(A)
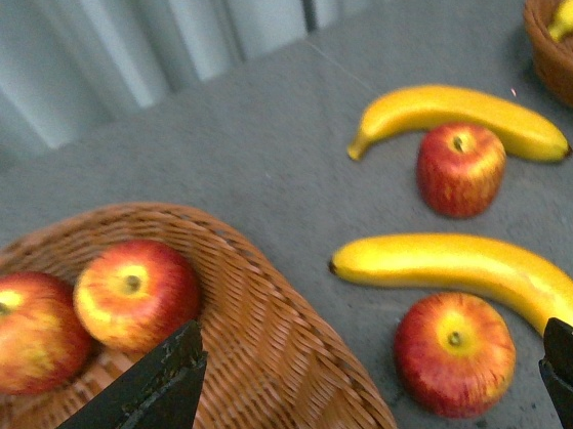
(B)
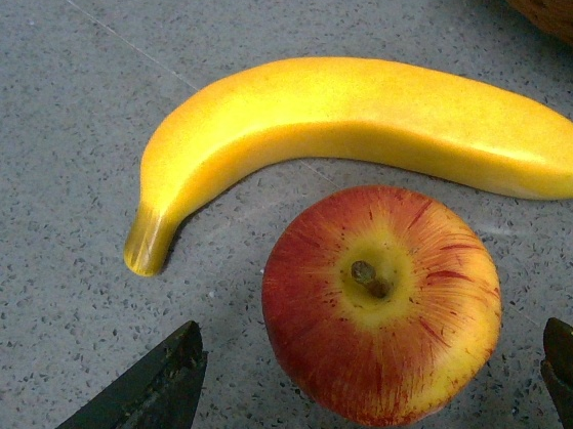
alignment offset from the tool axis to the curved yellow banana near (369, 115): right by 0.7 cm, then up by 3.3 cm
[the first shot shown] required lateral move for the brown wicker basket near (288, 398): left
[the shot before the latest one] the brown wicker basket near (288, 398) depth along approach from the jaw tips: 9.4 cm
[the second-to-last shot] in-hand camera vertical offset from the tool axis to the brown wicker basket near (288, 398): down by 14.5 cm
